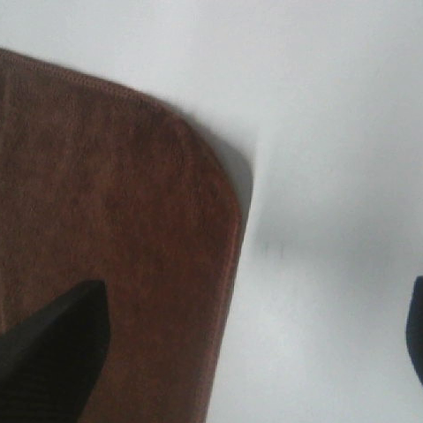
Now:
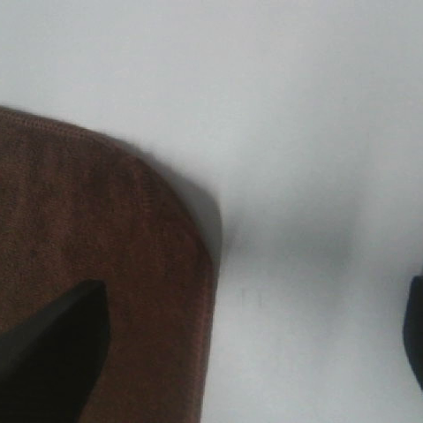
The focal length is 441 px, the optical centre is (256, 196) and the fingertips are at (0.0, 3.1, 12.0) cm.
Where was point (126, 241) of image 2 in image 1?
[164, 195]
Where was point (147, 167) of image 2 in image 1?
[189, 127]
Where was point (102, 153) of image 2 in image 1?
[148, 112]
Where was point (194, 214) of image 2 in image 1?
[228, 173]
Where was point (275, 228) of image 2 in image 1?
[301, 188]
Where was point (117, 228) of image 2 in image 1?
[156, 182]
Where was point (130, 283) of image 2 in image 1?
[164, 234]
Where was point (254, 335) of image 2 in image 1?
[274, 283]
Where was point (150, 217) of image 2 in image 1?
[187, 174]
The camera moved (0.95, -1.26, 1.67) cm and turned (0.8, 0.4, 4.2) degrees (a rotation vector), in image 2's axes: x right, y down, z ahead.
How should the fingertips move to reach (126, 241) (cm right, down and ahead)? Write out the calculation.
In image 1: (164, 195)
Lens distortion: small
Without the rotation = (164, 195) rotated by (-0.8, -0.4, -4.2) degrees = (161, 208)
Shift in x = 161 − 126 = 35 px
Pixels from centre = 161 − 256 = -95 px
Depth = (focal length × move right − pixels from centre × move ahead) / shift = (441 × 0.95 − (-95) × 1.67) / 35 = (418.95 − (-158.65)) / 35 = 577.6 / 35 = 16.5 cm
Right of the camera = (x − centre x) × depth / focal length = (126 − 256) × 16.5 / 441 = -4.9 cm
Down from the camera = (y − centre y) × depth / focal length = (241 − 196) × 16.5 / 441 = 1.7 cm
Offset = (right, down, depth) − fingertips = (-4.9, 1.7, 16.5) − (0.0, 3.1, 12.0) = (-4.9, -1.4, 4.5) cm
Would the fingertips close on that exact spot? no
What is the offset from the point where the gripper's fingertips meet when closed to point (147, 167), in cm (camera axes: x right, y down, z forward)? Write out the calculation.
In image 1: (189, 127)
Lens distortion: small
Without the rotation = (189, 127) rotated by (-0.8, -0.4, -4.2) degrees = (181, 138)
Shift in x = 181 − 147 = 34 px
Pixels from centre = 181 − 256 = -75 px
Depth = (focal length × move right − pixels from centre × move ahead) / shift = (441 × 0.95 − (-75) × 1.67) / 34 = (418.95 − (-125.25)) / 34 = 544.2 / 34 = 16.0 cm
Right of the camera = (x − centre x) × depth / focal length = (147 − 256) × 16.0 / 441 = -4.0 cm
Down from the camera = (y − centre y) × depth / focal length = (167 − 196) × 16.0 / 441 = -1.1 cm
Offset = (right, down, depth) − fingertips = (-4.0, -1.1, 16.0) − (0.0, 3.1, 12.0) = (-4.0, -4.2, 4.0) cm
Would the fingertips close on that exact spot? no
